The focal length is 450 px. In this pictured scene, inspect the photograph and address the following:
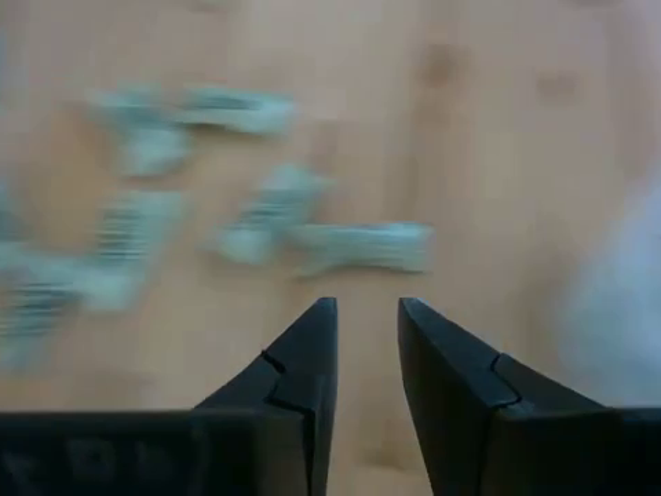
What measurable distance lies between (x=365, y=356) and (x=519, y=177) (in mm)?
117

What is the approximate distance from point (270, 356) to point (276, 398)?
0.047ft

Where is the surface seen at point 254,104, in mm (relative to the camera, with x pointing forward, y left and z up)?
(221, 38, 71)

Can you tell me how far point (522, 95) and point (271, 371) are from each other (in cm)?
22.7

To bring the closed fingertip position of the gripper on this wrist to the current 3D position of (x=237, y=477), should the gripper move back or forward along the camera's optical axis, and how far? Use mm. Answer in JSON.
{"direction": "back", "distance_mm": 72}

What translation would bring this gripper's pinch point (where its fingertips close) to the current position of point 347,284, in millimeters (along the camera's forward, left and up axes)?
(86, 4, 2)

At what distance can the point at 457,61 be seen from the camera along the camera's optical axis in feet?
0.811

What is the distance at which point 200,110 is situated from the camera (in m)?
0.219

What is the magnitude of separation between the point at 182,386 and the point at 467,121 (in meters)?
0.184

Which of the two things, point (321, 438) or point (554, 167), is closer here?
point (321, 438)

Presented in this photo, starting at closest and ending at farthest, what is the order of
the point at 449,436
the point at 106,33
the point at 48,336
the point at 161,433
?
the point at 161,433 → the point at 449,436 → the point at 48,336 → the point at 106,33

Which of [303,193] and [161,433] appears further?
[303,193]

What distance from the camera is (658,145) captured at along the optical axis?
8.96 inches

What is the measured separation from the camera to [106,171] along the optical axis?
215 mm

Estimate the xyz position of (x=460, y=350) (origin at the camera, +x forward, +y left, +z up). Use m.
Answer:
(0.076, -0.022, -0.017)

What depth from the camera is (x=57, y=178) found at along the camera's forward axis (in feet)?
0.697

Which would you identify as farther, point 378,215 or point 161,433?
point 378,215

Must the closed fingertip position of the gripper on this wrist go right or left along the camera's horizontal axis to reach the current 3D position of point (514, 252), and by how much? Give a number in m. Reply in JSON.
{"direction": "right", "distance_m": 0.072}

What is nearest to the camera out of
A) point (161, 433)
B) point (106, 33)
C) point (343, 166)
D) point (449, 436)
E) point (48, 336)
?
point (161, 433)

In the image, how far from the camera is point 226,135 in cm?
22.4

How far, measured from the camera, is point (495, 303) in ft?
0.634

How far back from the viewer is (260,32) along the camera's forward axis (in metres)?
0.252

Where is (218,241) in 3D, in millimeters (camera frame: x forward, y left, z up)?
(201, 50, 3)

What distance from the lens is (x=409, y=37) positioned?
25.3cm

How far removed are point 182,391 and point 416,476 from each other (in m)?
0.095

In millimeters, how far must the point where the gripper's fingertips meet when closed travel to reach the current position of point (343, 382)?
79

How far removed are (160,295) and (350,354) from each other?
0.276 ft
